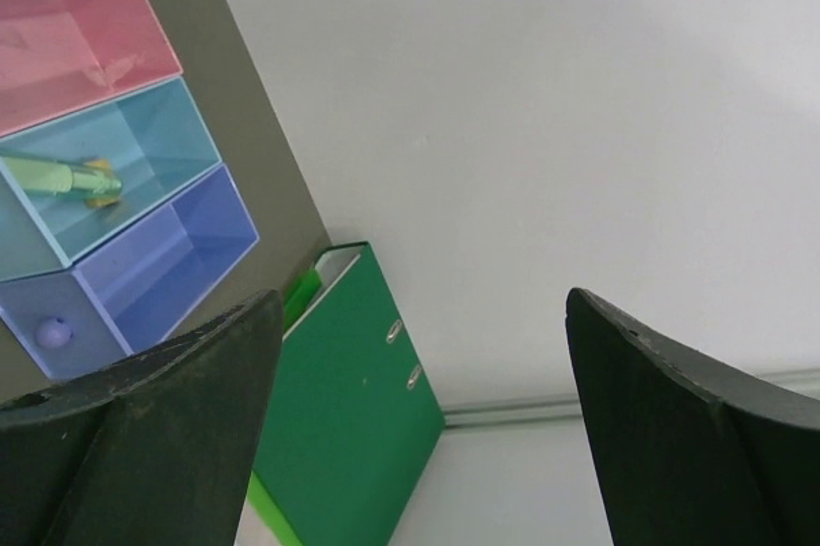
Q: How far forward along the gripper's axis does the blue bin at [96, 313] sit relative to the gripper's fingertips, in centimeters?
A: The approach depth from the fingertips to the blue bin at [96, 313] is about 7.9 cm.
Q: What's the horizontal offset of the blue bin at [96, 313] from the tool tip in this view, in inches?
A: To be in line with the blue bin at [96, 313], the fingertips should slide 7.6 in to the left.
